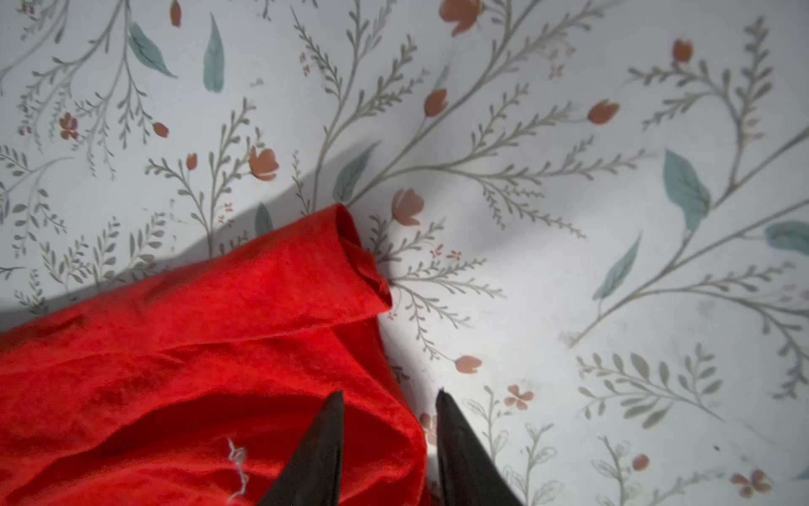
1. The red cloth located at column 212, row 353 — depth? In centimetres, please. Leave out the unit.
16.0
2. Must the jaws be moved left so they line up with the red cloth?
yep
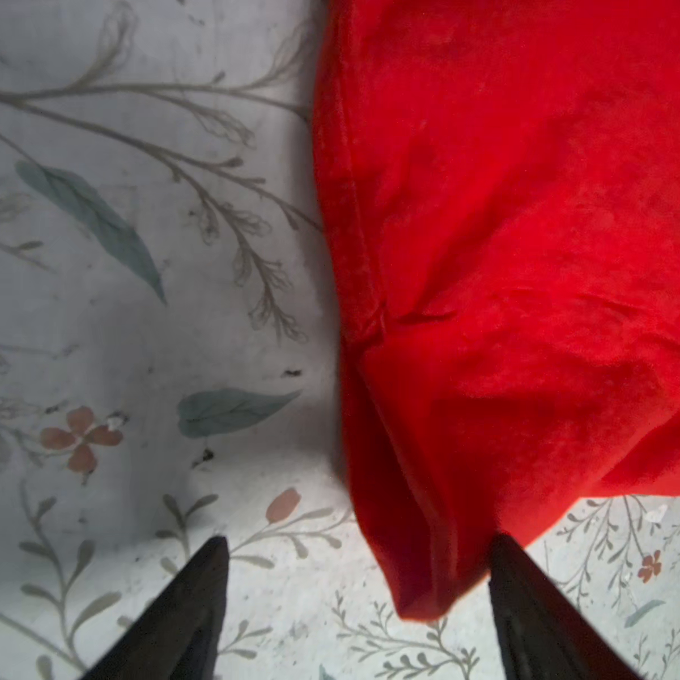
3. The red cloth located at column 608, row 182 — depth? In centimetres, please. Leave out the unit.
11.9
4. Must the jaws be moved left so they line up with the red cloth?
nope
